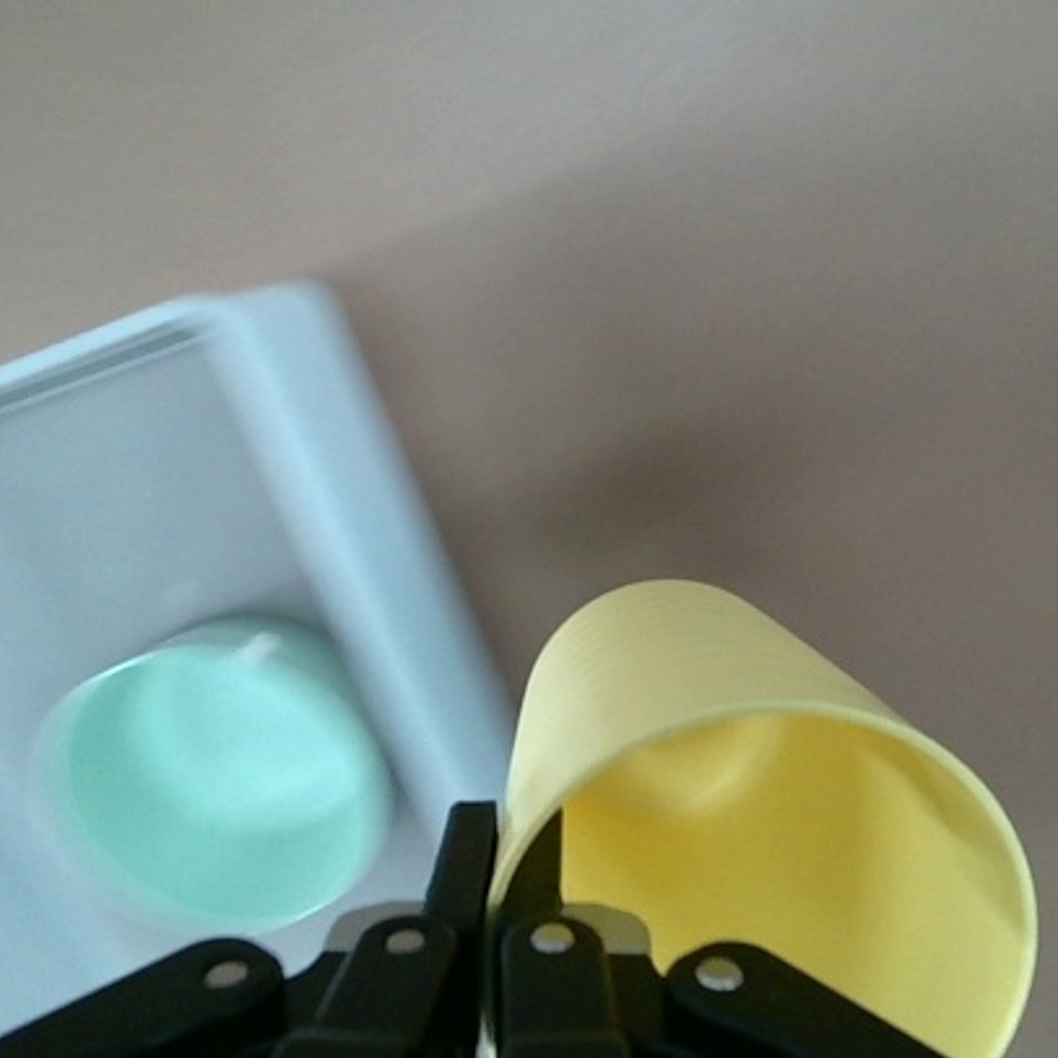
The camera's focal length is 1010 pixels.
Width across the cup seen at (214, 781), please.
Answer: 11.5 centimeters.
